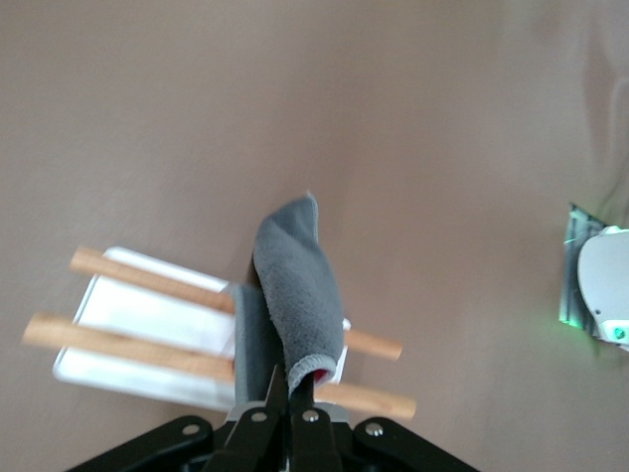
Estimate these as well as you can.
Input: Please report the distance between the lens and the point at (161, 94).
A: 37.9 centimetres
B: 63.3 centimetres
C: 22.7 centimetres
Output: A: 37.9 centimetres
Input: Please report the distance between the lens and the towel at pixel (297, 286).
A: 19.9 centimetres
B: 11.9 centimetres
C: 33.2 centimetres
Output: A: 19.9 centimetres
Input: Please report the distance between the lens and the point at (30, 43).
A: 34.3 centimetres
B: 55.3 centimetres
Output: A: 34.3 centimetres
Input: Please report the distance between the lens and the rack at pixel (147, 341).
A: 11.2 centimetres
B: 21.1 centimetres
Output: B: 21.1 centimetres
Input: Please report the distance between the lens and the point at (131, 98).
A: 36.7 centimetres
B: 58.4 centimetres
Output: A: 36.7 centimetres
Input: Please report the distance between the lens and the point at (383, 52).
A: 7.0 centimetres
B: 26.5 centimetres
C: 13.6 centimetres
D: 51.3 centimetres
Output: D: 51.3 centimetres
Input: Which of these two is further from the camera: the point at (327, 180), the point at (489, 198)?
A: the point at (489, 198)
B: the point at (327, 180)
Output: A: the point at (489, 198)
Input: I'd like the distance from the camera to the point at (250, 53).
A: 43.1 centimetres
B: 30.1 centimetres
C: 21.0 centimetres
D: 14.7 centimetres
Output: A: 43.1 centimetres
